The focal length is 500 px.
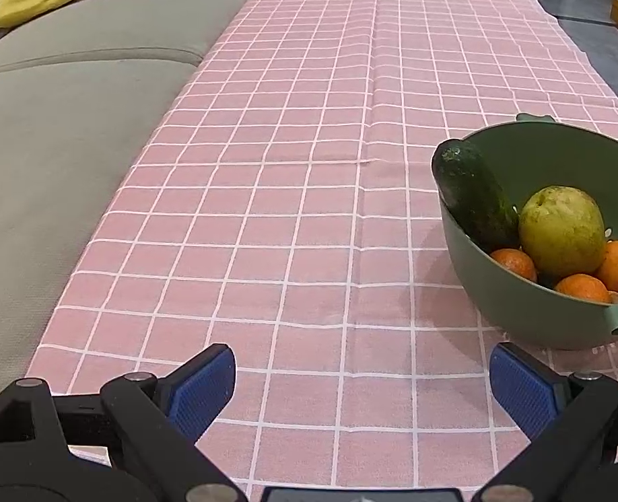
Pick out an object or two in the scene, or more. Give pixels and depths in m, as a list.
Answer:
- pink checked tablecloth [291, 159]: 0.488 m
- yellow-green pear [561, 229]: 0.295 m
- cucumber [475, 193]: 0.269 m

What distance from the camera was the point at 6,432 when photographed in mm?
80

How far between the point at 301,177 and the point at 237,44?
38.7 centimetres

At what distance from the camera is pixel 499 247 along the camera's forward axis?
32.4cm

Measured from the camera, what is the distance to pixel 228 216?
434mm

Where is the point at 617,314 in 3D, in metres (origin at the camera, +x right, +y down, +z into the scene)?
(0.159, 0.035, 0.225)

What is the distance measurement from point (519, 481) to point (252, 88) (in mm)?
608

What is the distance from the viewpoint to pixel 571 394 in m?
0.092

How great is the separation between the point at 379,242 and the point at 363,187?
73mm

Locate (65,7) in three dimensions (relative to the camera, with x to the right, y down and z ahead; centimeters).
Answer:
(-59.7, -56.8, 100.0)

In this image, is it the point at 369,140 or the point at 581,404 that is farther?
the point at 369,140

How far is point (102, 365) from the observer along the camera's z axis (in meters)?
0.328

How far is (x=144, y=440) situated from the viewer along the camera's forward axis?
0.253ft

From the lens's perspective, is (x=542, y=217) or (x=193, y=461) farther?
(x=542, y=217)

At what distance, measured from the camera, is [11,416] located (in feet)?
0.271

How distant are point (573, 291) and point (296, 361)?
0.185 metres

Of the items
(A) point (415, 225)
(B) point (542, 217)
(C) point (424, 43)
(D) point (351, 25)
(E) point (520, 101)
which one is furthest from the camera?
(D) point (351, 25)

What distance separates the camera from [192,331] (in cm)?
34.5
